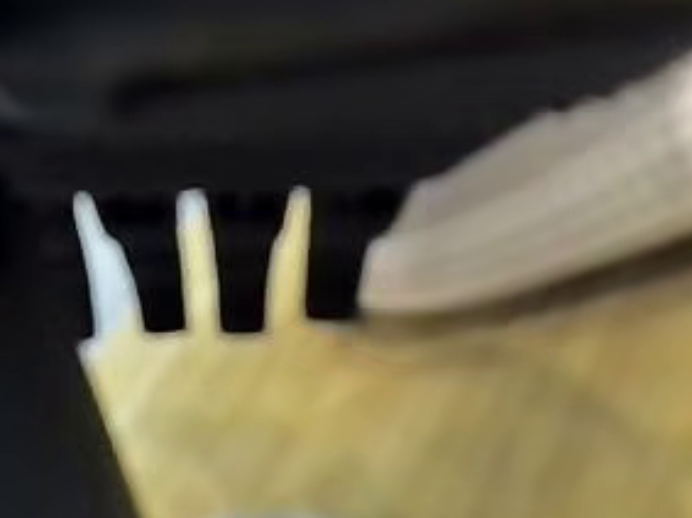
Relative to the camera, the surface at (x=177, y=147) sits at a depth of 0.062 m.
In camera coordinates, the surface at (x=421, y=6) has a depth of 0.052 m.
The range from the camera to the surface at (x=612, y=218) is 0.143 m.
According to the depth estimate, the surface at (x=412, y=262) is 0.188 m from the camera.
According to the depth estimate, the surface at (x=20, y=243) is 0.062 m from the camera.
